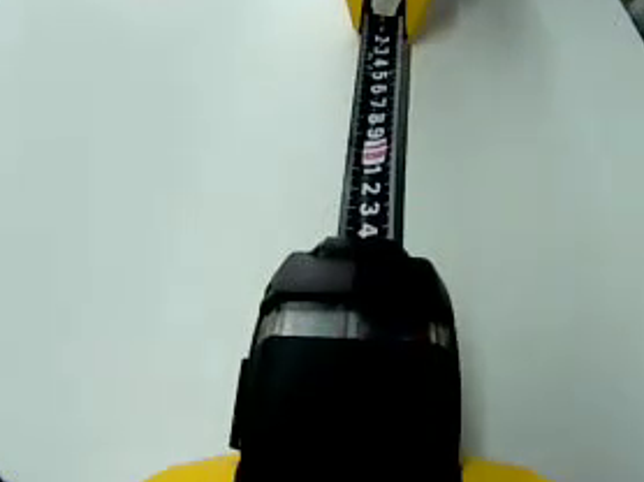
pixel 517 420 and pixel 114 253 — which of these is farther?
pixel 114 253

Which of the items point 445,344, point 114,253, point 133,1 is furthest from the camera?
point 133,1

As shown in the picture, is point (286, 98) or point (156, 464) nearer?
point (156, 464)

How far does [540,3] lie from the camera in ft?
0.980

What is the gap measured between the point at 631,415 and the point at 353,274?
0.139m

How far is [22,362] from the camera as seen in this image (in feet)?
0.563

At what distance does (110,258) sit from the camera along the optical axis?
196mm

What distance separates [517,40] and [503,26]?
16 millimetres

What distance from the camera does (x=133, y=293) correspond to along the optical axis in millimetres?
188

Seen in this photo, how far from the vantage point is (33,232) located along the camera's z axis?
205mm

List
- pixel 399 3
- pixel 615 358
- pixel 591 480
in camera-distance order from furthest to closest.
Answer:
pixel 399 3, pixel 615 358, pixel 591 480

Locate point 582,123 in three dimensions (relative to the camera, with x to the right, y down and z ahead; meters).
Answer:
(0.140, -0.064, 0.233)

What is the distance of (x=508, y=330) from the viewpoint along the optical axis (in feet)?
0.574

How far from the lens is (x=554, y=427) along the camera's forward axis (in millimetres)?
154

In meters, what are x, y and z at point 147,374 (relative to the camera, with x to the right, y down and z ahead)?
(-0.066, 0.049, 0.170)

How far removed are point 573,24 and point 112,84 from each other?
0.998 feet

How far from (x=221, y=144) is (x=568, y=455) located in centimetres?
20.0

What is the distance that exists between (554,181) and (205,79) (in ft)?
0.622

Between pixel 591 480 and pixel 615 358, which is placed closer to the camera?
pixel 591 480

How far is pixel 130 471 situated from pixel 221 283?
80 mm

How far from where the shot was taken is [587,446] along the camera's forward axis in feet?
0.488

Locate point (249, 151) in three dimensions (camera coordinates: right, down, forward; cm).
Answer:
(-3.4, -4.1, 22.5)

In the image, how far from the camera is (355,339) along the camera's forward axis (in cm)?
8.7
